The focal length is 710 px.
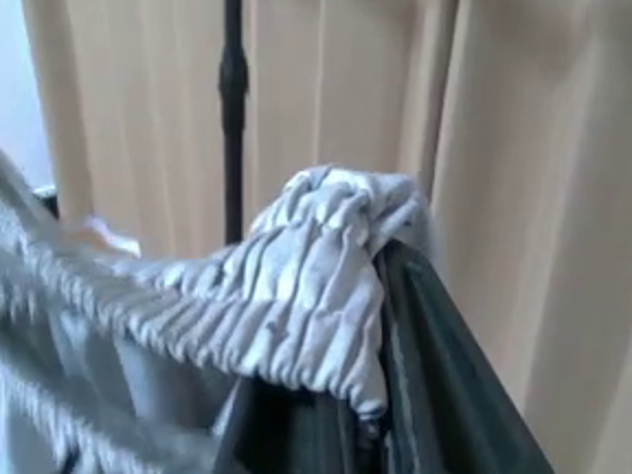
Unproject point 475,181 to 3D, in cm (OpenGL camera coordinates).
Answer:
(19.1, 6.6, -87.3)

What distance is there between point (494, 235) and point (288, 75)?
0.377 meters

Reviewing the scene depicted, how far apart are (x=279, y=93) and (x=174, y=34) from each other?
0.236 metres

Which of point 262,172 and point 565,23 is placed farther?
point 262,172

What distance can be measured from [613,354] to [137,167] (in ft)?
3.290

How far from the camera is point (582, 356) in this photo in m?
0.876

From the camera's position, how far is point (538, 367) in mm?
940

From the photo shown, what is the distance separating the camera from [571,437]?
3.092ft

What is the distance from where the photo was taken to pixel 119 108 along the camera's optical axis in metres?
1.430

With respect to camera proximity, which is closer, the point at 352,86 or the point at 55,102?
the point at 352,86

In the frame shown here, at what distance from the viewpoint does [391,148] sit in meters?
0.980

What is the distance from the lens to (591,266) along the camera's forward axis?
82.2cm

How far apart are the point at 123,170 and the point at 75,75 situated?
21.7 cm

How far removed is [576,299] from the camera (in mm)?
855

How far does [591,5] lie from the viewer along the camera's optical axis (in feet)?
2.423

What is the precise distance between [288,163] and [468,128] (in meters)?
0.361

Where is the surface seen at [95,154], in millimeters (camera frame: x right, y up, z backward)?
(-491, 181, -1596)

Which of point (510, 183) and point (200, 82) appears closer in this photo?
point (510, 183)

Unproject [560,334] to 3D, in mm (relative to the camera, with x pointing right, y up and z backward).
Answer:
(305, -123, -892)

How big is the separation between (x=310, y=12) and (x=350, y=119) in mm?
152

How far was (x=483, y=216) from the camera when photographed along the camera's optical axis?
0.897 meters
